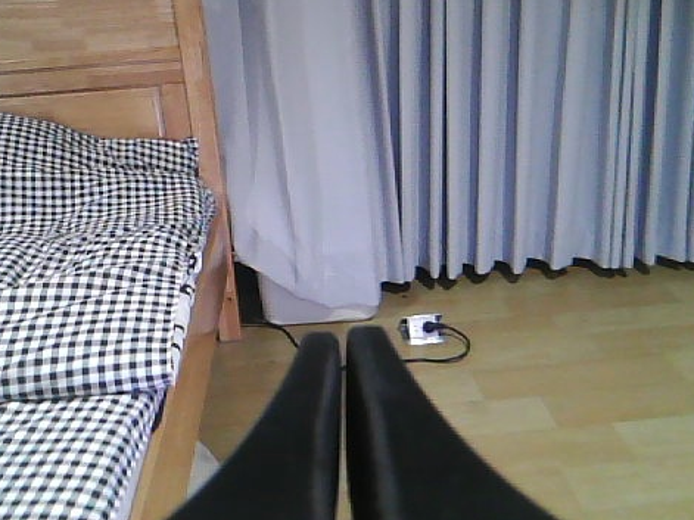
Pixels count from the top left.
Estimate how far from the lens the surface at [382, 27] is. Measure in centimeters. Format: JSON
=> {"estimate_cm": 198.9}
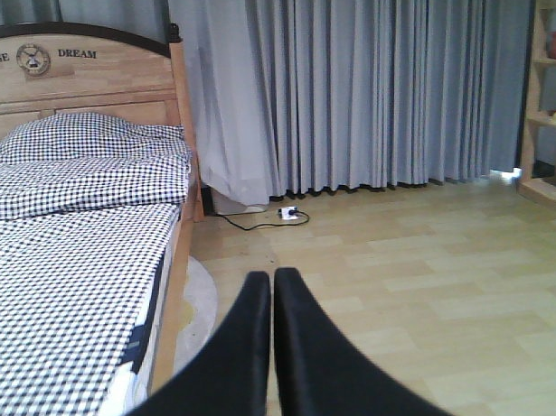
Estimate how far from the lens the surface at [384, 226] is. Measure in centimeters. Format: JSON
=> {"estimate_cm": 251.5}
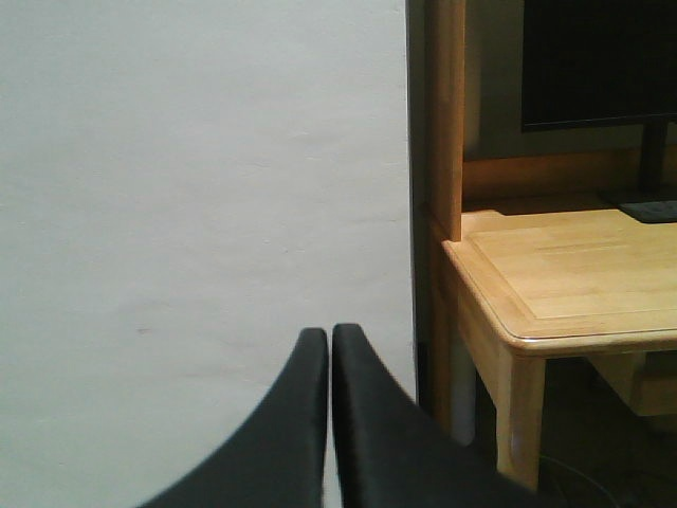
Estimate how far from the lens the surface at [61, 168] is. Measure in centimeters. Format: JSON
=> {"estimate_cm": 81.5}
